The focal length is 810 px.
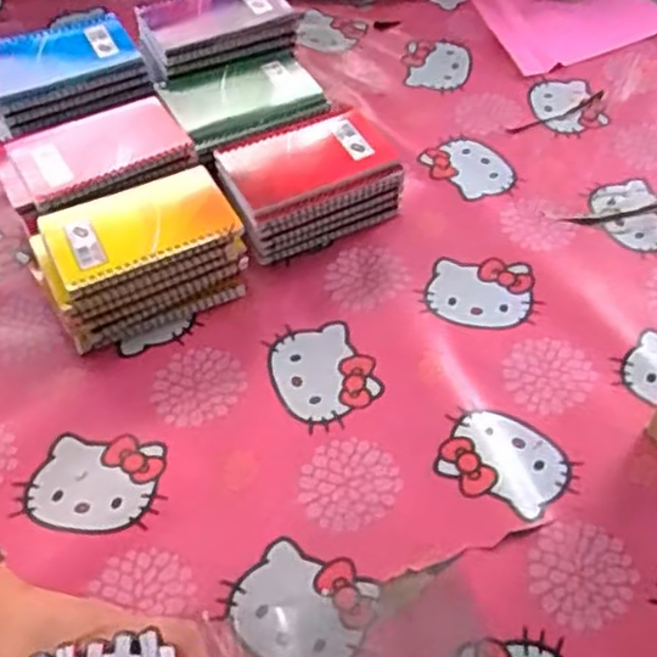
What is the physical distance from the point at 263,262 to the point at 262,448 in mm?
163

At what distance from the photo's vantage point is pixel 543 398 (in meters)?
0.586

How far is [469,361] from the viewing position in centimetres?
60.4

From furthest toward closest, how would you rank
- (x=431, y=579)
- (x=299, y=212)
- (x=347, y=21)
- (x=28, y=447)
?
(x=347, y=21) > (x=299, y=212) > (x=28, y=447) > (x=431, y=579)

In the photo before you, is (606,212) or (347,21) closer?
(606,212)

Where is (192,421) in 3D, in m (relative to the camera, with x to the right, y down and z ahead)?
(-0.095, 0.064, 0.577)

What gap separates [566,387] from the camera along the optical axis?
0.590 m

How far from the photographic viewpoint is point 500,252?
0.664 m

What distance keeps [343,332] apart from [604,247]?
0.239m

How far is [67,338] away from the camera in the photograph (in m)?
0.615

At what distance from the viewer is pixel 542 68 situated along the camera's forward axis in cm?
80.7

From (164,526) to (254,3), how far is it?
49.9 centimetres

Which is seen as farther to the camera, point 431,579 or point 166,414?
point 166,414

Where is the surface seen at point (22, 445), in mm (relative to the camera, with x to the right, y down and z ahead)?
(-207, 79, 561)

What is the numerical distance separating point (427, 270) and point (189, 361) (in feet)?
0.664

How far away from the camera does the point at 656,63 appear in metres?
0.810

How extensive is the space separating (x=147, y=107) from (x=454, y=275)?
0.988 ft

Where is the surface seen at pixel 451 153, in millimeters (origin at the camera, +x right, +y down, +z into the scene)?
(114, -161, 736)

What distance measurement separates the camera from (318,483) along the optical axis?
548 millimetres

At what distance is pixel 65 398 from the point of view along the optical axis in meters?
0.586

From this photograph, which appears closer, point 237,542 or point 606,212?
point 237,542

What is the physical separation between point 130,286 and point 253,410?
0.126m

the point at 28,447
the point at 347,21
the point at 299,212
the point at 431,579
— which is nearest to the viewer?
the point at 431,579
